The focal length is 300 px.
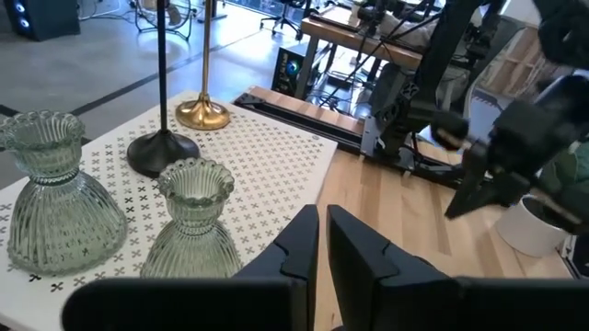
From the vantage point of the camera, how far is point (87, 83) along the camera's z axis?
7.506 ft

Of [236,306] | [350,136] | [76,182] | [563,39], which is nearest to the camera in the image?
[236,306]

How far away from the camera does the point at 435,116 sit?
373mm

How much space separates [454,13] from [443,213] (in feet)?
1.232

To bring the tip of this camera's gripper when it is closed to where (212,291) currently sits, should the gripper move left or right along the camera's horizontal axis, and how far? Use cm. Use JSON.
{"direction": "left", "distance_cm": 2.0}

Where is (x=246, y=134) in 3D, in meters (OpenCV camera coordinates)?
(-0.064, -0.043, 0.382)

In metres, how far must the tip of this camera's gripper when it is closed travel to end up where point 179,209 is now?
0.085

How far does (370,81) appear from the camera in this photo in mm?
3073

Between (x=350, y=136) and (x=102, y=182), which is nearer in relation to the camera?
(x=102, y=182)

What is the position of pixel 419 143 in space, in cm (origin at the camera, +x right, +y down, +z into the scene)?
(33.6, -6.7, 81.5)

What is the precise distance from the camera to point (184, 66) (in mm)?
2917

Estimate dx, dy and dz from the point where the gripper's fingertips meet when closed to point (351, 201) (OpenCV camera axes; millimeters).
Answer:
(95, 45, 463)

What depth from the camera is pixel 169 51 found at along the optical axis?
10.264 feet

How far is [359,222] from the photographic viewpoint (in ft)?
0.289

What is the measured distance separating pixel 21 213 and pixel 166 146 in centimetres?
13.0

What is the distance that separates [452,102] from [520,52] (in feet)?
11.850

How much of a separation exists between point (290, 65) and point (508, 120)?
7.459 feet

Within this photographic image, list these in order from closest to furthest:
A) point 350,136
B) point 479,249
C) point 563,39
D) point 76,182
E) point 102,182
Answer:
point 76,182 < point 102,182 < point 563,39 < point 479,249 < point 350,136

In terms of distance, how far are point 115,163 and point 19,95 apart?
243.3 centimetres

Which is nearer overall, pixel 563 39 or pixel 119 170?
pixel 119 170

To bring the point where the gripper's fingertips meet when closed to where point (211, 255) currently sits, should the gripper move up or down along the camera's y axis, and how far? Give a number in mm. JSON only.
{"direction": "down", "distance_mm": 34}

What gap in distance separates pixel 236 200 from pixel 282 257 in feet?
0.754

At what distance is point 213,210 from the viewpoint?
0.531 feet

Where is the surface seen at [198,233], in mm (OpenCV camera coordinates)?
(-57, 38, 173)

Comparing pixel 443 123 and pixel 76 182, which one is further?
pixel 443 123

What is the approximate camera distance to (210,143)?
0.350 m

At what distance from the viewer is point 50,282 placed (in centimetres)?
18.9
